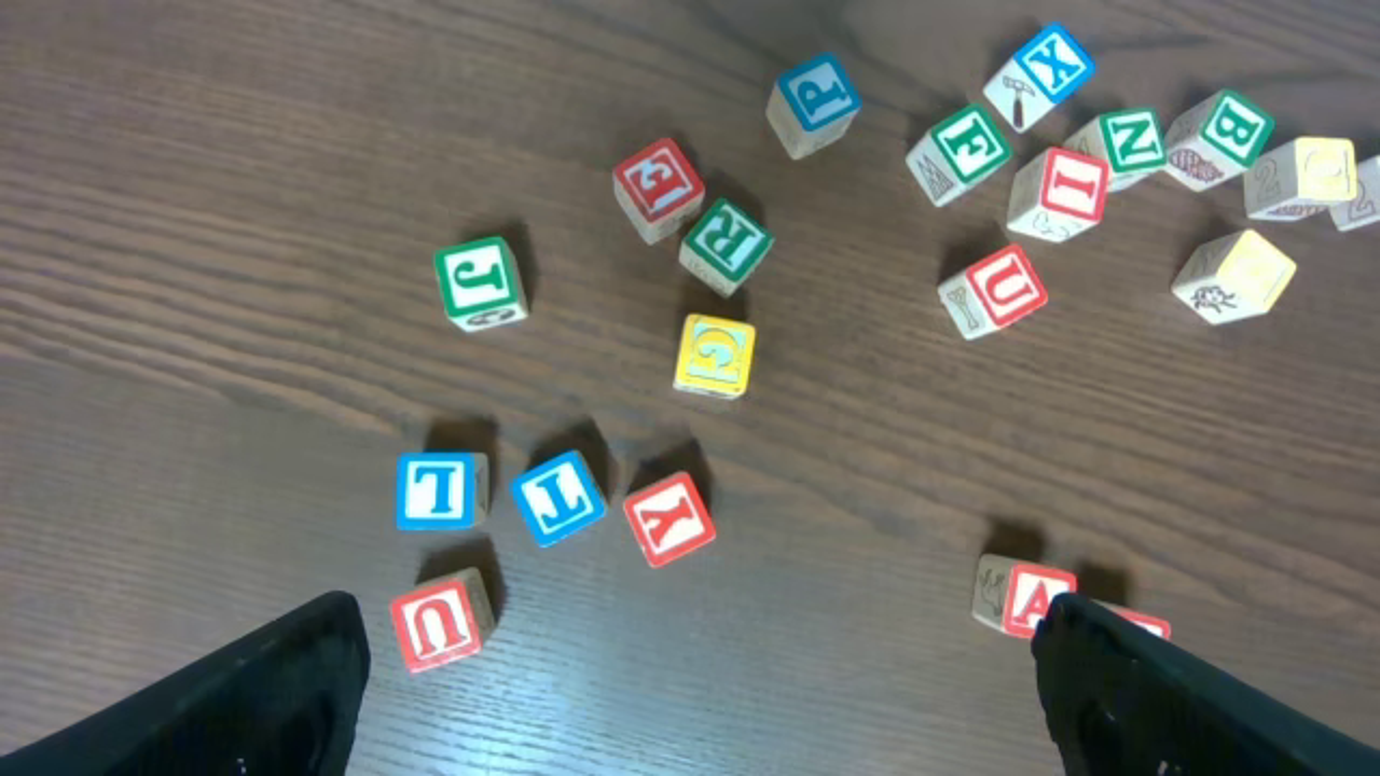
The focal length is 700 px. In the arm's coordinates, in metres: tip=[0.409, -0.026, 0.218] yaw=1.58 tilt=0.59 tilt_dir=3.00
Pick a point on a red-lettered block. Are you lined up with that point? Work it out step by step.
Red-lettered block: at (669, 516)
Spot straight below the gripper: (644, 529)
Error right in the image ≈ 0.010 m
Error up in the image ≈ 0.005 m
Image right, in the arm's axes = (cos(yaw), sin(yaw)) = (cos(1.58), sin(1.58)) = (-0.009, 1.000)
Image up, in the arm's axes = (-sin(yaw), cos(yaw)) = (-1.000, -0.009)
Move = error right × image right + error up × image up = 0.010 × (-0.009, 1.000) + 0.005 × (-1.000, -0.009) = (-0.005, 0.010) m
New position = tip + move = (0.409, -0.026) + (-0.005, 0.010) = (0.404, -0.016) m
Distance to move = √((-0.005)² + 0.010²) = 0.011 m
Lined up (within 0.02 m)? 0.011 < 0.02, so yes
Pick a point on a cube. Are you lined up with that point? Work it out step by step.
Cube: at (1051, 67)
Spot straight below the gripper: (644, 529)
Error right in the image ≈ 0.181 m
Error up in the image ≈ 0.209 m
Image right, in the arm's axes = (cos(yaw), sin(yaw)) = (cos(1.58), sin(1.58)) = (-0.009, 1.000)
Image up, in the arm's axes = (-sin(yaw), cos(yaw)) = (-1.000, -0.009)
Move = error right × image right + error up × image up = 0.181 × (-0.009, 1.000) + 0.209 × (-1.000, -0.009) = (-0.211, 0.179) m
New position = tip + move = (0.409, -0.026) + (-0.211, 0.179) = (0.198, 0.153) m
Distance to move = √((-0.211)² + 0.179²) = 0.277 m
Lined up (within 0.02 m)? 0.277 ≥ 0.02, so no
